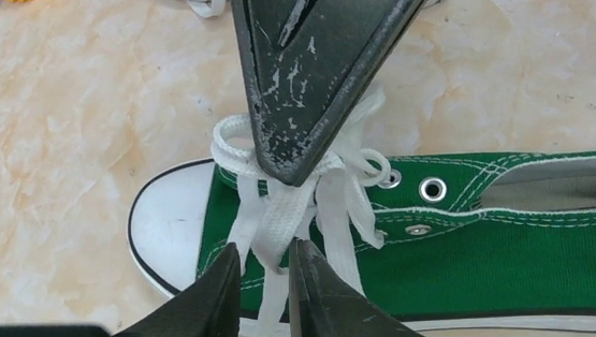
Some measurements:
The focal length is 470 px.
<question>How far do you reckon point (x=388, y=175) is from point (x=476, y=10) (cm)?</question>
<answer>16cm</answer>
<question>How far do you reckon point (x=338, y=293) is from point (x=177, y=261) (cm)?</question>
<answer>14cm</answer>
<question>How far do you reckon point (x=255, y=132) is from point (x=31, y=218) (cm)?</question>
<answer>26cm</answer>
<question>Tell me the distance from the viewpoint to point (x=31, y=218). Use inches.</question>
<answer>12in</answer>
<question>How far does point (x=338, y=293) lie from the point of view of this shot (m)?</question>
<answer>0.10m</answer>
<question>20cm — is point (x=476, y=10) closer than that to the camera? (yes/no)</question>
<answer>no</answer>
